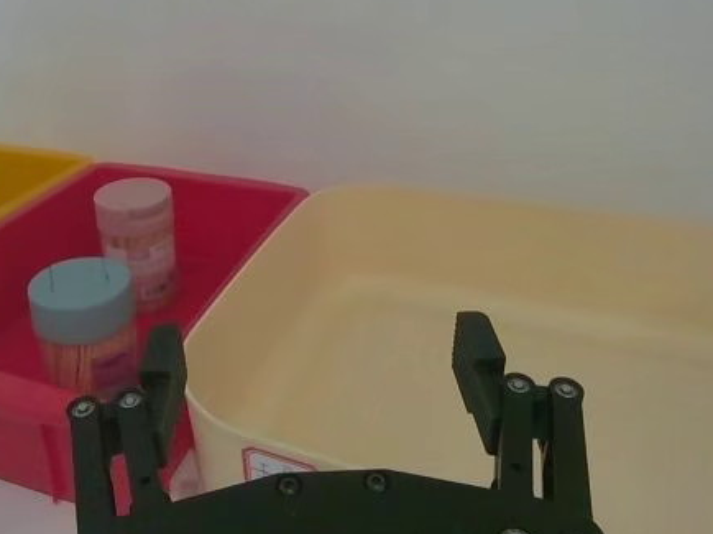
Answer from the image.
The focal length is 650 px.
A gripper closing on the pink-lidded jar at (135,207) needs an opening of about 0.045 meters.
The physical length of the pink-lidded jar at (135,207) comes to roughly 0.088 meters.
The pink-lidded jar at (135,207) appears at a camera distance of 0.395 meters.
